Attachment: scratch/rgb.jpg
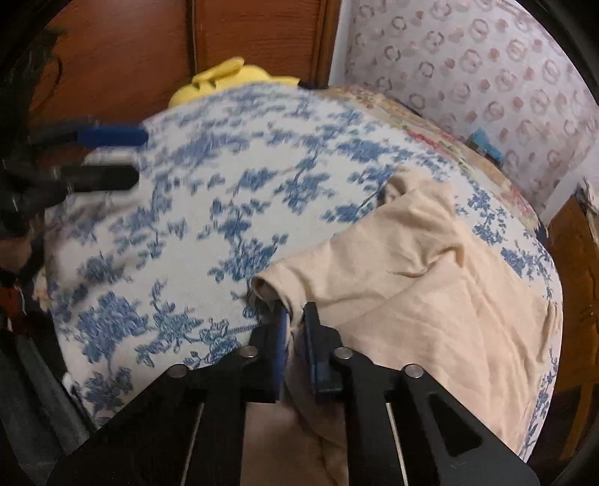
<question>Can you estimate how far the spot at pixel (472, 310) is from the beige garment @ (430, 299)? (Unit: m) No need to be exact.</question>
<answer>0.04</answer>
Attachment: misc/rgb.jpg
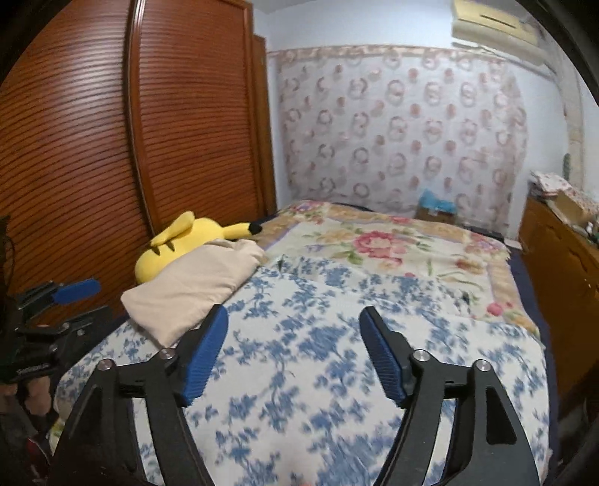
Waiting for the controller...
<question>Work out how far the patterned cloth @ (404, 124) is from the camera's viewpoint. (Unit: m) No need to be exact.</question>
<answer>1.52</answer>
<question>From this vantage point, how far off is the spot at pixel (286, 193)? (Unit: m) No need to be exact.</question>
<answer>2.36</answer>
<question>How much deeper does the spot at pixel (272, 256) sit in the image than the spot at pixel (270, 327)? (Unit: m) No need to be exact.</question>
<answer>0.59</answer>
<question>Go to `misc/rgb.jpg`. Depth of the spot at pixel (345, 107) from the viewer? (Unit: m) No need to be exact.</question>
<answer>1.68</answer>
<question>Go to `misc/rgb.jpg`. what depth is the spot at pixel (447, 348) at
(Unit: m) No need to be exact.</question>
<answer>0.24</answer>
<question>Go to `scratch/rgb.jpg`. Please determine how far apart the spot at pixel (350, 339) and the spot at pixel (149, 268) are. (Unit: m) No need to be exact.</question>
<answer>0.14</answer>
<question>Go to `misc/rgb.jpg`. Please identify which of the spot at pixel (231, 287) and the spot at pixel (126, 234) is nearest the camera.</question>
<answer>spot at pixel (231, 287)</answer>
